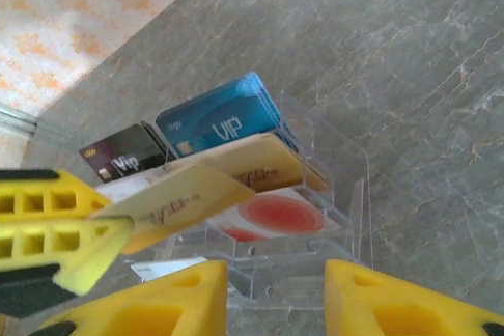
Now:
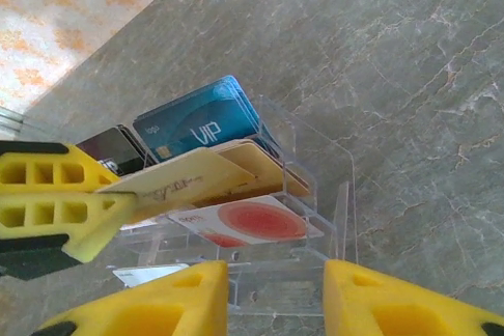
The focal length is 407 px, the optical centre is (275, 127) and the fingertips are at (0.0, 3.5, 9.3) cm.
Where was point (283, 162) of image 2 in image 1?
[302, 156]
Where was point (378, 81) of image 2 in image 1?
[391, 82]
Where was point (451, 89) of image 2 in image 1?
[464, 89]
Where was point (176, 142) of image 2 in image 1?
[198, 138]
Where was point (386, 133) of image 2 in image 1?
[400, 132]
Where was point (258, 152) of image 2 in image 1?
[279, 146]
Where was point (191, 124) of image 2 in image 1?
[213, 121]
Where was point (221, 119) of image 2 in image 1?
[243, 115]
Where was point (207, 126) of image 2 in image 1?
[229, 121]
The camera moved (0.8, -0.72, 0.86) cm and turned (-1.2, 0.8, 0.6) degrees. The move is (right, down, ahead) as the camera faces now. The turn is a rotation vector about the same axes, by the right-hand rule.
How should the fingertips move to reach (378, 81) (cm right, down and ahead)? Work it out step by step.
Same point in image 1: (391, 82)
Lens distortion: small
Corrected for the turn = (391, 82) rotated by (1.2, -0.8, -0.6) degrees = (385, 72)
Parallax in y = 72 - 81 = -9 px, too small to triangulate
Estimated depth ≈ 29.1 cm
Right of the camera = (x - centre x) × depth / focal length = (378 - 275) × 29.1 / 407 = 7.4 cm
Down from the camera = (y - centre y) × depth / focal length = (81 - 127) × 29.1 / 407 = -3.3 cm
Offset = (right, down, depth) - fingertips = (7.4, -3.3, 29.1) - (0.0, 3.5, 9.3) = (7.4, -6.8, 19.8) cm
Would the fingertips close on that exact spot? no
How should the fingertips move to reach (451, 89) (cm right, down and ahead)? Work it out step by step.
Same point in image 1: (464, 89)
Lens distortion: small
Corrected for the turn = (464, 89) rotated by (1.2, -0.8, -0.6) degrees = (457, 79)
Parallax in y = 79 - 89 = -10 px
Pixels from centre = 79 - 127 = -48 px
Depth = (focal length × move down - pixels from centre × move ahead) / parallax = (407 × (-0.72) - (-48) × 0.86) / (-10) = (-293.04 - (-41.28)) / (-10) = -251.76 / (-10) = 25.2 cm
Right of the camera = (x - centre x) × depth / focal length = (451 - 275) × 25.2 / 407 = 10.9 cm
Down from the camera = (y - centre y) × depth / focal length = (89 - 127) × 25.2 / 407 = -2.4 cm
Offset = (right, down, depth) - fingertips = (10.9, -2.4, 25.2) - (0.0, 3.5, 9.3) = (10.9, -5.9, 15.9) cm
Would the fingertips close on that exact spot? no
